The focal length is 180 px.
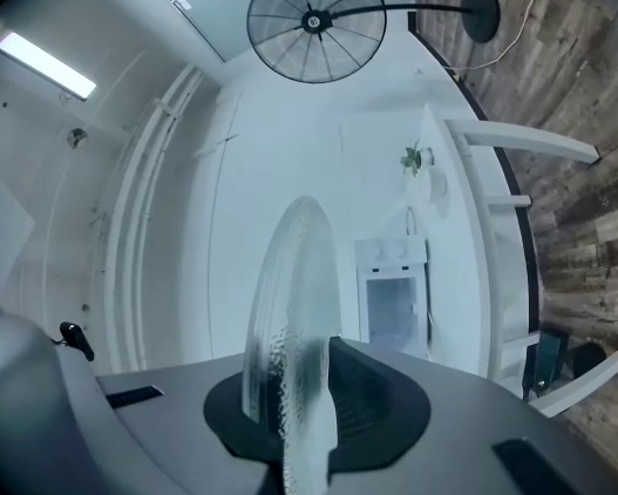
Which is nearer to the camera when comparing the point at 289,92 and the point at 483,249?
the point at 483,249

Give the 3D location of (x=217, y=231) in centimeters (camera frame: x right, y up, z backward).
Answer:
(-68.9, 11.8, -127.3)

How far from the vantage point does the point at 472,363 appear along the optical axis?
8.54 inches

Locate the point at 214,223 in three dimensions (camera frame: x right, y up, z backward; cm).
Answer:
(-73.7, 18.4, -130.2)

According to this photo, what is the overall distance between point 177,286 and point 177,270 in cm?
14.7

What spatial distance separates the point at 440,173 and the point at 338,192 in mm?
661

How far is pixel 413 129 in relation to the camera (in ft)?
2.710

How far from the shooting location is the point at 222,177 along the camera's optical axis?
4.409 ft

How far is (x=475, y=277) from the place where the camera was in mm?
232

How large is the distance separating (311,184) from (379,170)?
399 mm

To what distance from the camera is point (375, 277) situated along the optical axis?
571mm

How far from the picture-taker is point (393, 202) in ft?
2.715

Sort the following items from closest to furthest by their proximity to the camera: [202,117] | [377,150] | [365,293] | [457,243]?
[457,243] → [365,293] → [377,150] → [202,117]

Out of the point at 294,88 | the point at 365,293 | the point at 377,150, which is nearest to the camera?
the point at 365,293

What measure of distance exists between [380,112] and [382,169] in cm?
45.0

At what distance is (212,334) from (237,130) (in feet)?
5.561

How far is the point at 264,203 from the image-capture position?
3.712 ft

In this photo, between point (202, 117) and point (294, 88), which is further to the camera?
point (202, 117)

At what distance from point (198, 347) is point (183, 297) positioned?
1.459 feet

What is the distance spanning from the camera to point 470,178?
262mm

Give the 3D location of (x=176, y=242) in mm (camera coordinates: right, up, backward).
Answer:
(-1255, 50, -1497)

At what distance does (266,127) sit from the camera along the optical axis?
4.077ft

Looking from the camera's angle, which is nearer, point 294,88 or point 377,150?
point 377,150
